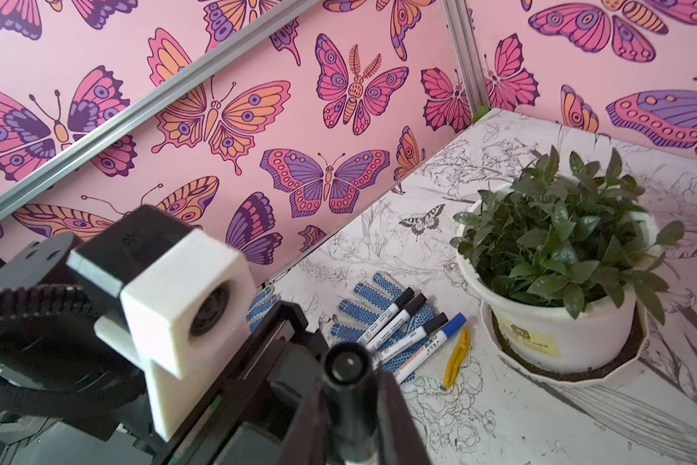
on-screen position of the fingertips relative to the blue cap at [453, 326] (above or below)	below
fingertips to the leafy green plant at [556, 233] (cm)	23.1
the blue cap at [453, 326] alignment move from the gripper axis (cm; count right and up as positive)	[14.0, -24.1]
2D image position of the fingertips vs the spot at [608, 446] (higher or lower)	higher
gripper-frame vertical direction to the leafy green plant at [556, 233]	down
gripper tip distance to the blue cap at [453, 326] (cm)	38.0
